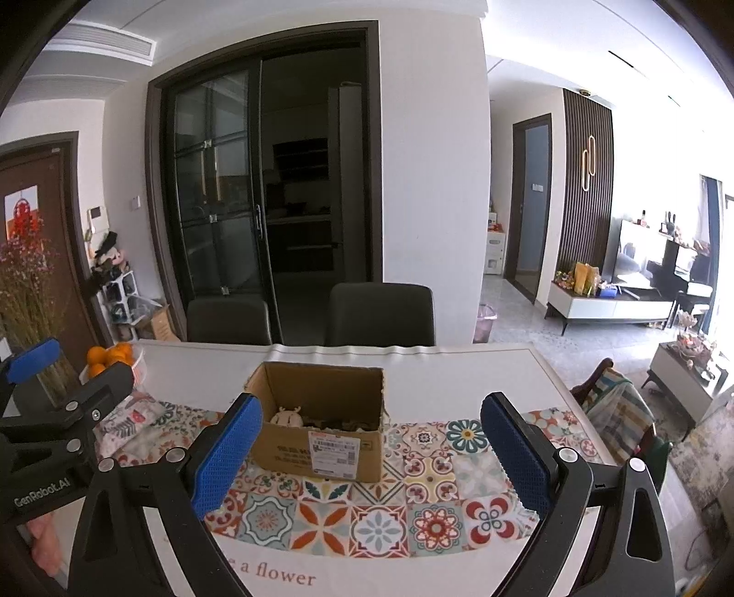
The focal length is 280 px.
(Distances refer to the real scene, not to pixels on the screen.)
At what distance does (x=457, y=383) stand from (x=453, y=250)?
106.8 cm

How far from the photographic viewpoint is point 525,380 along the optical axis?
67.2 cm

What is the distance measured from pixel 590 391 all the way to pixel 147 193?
2.55 m

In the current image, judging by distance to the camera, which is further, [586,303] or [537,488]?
[586,303]

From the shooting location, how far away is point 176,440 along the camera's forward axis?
490 millimetres

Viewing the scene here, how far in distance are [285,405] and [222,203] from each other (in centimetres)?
157.1

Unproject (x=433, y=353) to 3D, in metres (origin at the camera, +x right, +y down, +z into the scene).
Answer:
(0.184, 0.109, 0.811)

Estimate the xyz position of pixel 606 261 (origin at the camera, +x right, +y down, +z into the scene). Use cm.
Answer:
(254.6, -59.8, 223.2)

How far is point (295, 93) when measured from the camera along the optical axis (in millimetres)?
2538

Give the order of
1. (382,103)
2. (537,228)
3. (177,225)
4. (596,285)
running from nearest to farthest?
(382,103) < (177,225) < (596,285) < (537,228)

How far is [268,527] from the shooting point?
0.35 meters

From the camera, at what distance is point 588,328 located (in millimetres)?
2345

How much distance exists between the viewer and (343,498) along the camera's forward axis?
0.42 meters

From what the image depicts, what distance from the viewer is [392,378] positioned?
0.72 m

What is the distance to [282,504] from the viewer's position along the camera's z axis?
0.40 m

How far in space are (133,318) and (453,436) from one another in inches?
88.08

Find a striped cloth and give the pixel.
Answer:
(614, 409)

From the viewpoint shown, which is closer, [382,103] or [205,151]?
[382,103]
